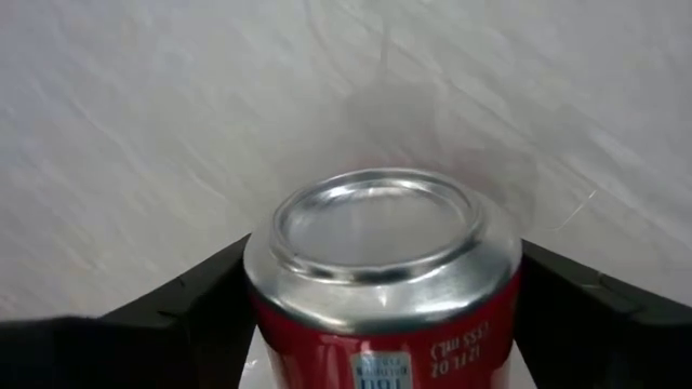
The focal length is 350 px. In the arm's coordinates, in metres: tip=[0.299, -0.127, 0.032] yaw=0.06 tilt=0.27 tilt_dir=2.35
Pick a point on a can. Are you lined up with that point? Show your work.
Can: at (383, 254)
Going straight down, the gripper lands at: (378, 254)
Gap right in the picture ≈ 0.003 m
Gap up in the picture ≈ 0.010 m
Picture right, in the arm's axes = (cos(yaw), sin(yaw)) = (cos(0.06), sin(0.06)) = (0.998, 0.060)
Picture up, in the arm's axes = (-sin(yaw), cos(yaw)) = (-0.060, 0.998)
Move = gap right · picture right + gap up · picture up = 0.003 · (0.998, 0.060) + 0.010 · (-0.060, 0.998) = (0.002, 0.010) m
Goal = tip + move = (0.299, -0.127) + (0.002, 0.010) = (0.301, -0.117) m
Length of the move = √(0.002² + 0.010²) = 0.010 m
Lined up (within 0.02 m)? 0.010 < 0.02, so yes
